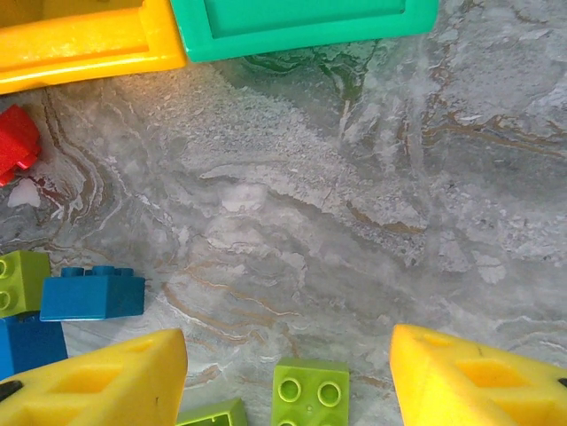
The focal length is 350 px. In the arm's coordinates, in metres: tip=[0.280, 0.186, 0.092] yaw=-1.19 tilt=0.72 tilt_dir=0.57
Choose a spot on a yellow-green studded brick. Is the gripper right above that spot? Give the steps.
Yellow-green studded brick: pixel (310, 390)
Where the gripper would land: (314, 327)
Gap right in the image ≈ -0.001 m
Gap up in the image ≈ -0.024 m
Image right, in the arm's axes = (cos(yaw), sin(yaw)) = (cos(-1.19), sin(-1.19)) = (0.372, -0.928)
Image up, in the arm's axes = (-sin(yaw), cos(yaw)) = (0.928, 0.372)
Move = gap right · image right + gap up · image up = -0.001 · (0.372, -0.928) + (-0.024) · (0.928, 0.372) = (-0.023, -0.008) m
New position = tip + move = (0.280, 0.186) + (-0.023, -0.008) = (0.257, 0.178) m
Length of the move = √((-0.023)² + (-0.008)²) = 0.024 m
Lined up (within 0.02 m)? 0.024 ≥ 0.02, so no
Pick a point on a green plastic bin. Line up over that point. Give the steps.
Green plastic bin: pixel (301, 40)
Where the gripper would land: (314, 327)
Gap right in the image ≈ 0.002 m
Gap up in the image ≈ 0.134 m
Image right, in the arm's axes = (cos(yaw), sin(yaw)) = (cos(-1.19), sin(-1.19)) = (0.372, -0.928)
Image up, in the arm's axes = (-sin(yaw), cos(yaw)) = (0.928, 0.372)
Move = gap right · image right + gap up · image up = 0.002 · (0.372, -0.928) + 0.134 · (0.928, 0.372) = (0.125, 0.048) m
New position = tip + move = (0.280, 0.186) + (0.125, 0.048) = (0.405, 0.234) m
Length of the move = √(0.125² + 0.048²) = 0.134 m
Already lined up (within 0.02 m)? 0.134 ≥ 0.02, so no
